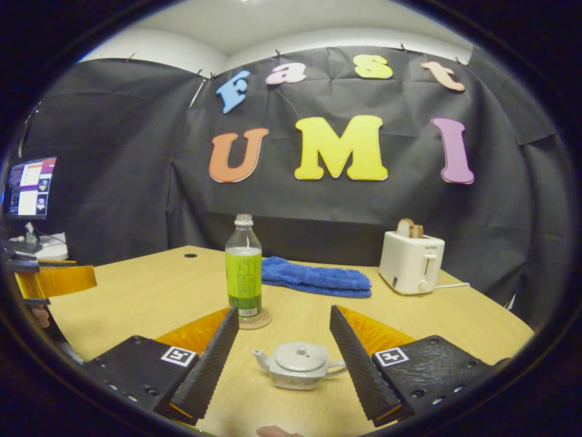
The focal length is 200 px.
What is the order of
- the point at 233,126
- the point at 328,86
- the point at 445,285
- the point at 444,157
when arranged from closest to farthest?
the point at 445,285 < the point at 444,157 < the point at 328,86 < the point at 233,126

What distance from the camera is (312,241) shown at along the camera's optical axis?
0.73 metres

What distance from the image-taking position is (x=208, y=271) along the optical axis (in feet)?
1.85

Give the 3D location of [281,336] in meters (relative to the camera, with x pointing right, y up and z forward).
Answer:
(-0.015, -0.220, 0.264)

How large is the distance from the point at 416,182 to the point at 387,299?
47.5 cm

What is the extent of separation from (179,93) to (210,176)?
0.83m

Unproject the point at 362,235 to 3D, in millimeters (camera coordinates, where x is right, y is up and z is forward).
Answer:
(261, -68, 667)

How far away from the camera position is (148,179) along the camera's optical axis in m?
0.84

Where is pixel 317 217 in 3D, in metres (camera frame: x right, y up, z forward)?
(0.102, 0.004, 0.724)

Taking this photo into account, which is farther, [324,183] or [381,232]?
[324,183]

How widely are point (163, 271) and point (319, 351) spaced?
1.864 ft

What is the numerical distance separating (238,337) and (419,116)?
39.31 inches

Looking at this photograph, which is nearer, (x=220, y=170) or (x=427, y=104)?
(x=427, y=104)

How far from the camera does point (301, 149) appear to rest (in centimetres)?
76.8

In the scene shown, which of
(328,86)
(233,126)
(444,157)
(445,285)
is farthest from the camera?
(233,126)

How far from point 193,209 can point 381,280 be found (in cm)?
93.9

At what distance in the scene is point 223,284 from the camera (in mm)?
470

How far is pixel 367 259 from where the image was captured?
2.179 feet

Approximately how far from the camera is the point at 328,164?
725 millimetres

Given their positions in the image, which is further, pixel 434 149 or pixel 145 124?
pixel 145 124

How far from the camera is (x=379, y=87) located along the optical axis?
0.65 m

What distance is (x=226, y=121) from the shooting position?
93.3cm

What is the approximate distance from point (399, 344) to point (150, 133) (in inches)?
52.01
